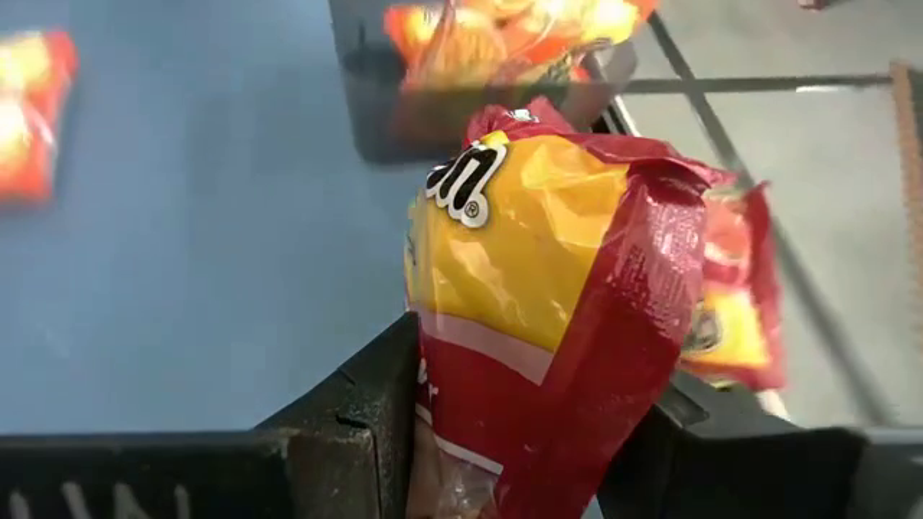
1. Distance between end-effector fingertips and the packet at (36, 55)? [mm]
364 millimetres
